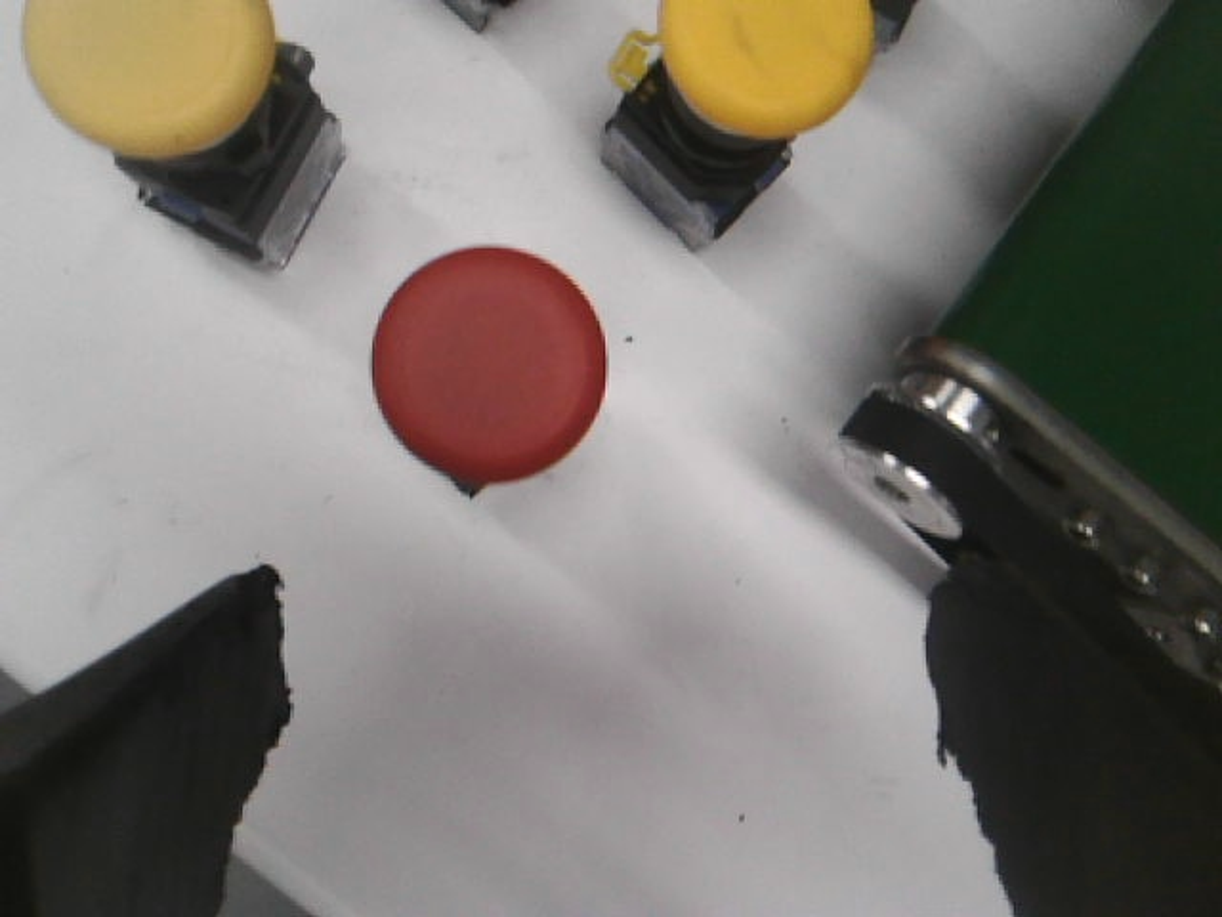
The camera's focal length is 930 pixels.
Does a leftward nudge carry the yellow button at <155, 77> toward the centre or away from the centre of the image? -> Away from the centre
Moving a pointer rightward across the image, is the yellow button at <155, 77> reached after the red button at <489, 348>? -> No
